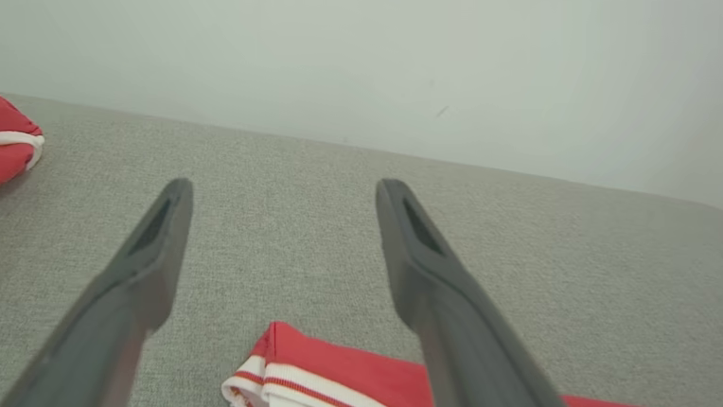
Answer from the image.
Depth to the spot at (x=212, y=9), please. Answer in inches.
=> I'd say 19.1in.
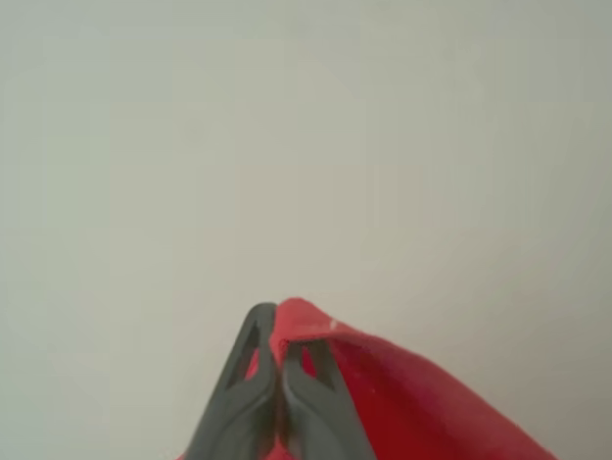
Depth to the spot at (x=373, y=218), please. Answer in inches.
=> I'd say 12.3in.
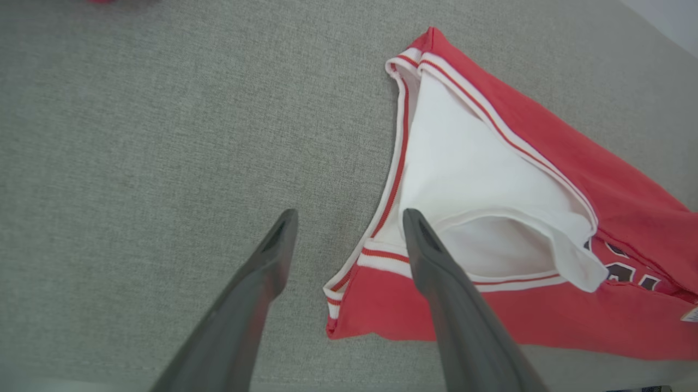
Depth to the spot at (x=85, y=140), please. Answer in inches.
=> I'd say 4.9in.
